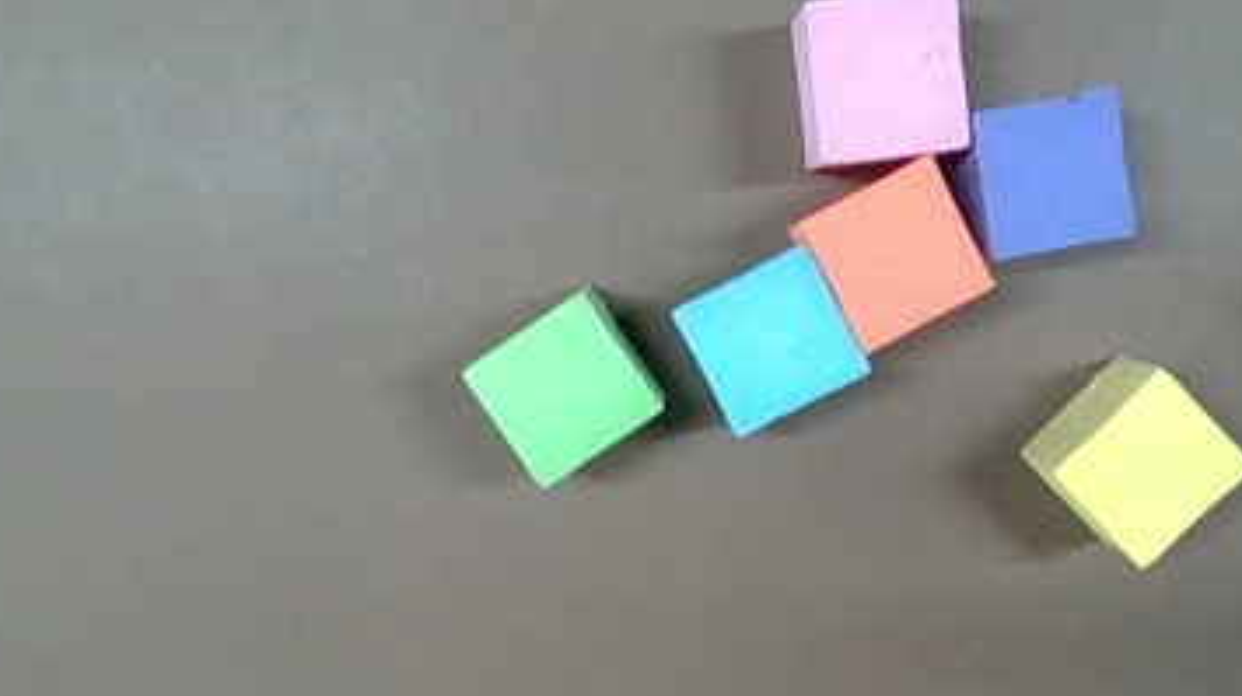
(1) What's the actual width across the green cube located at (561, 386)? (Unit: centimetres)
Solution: ~6.2 cm.
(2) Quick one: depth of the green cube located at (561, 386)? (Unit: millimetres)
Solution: ~554 mm.
